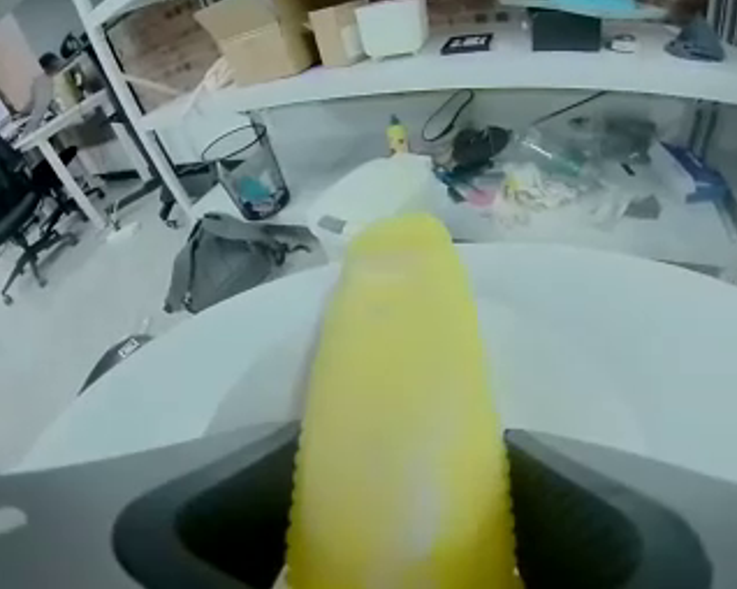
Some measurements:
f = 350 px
Of the spot at pixel x=230, y=172 and the spot at pixel x=626, y=8, the camera is farther from the spot at pixel x=230, y=172.
Of the spot at pixel x=320, y=226 and the spot at pixel x=235, y=244, the camera is farther from the spot at pixel x=235, y=244.
Of the spot at pixel x=529, y=12 and the spot at pixel x=279, y=100, the camera is farther from the spot at pixel x=279, y=100.
The spot at pixel x=657, y=137 has a depth from the camera of 81.1 cm.
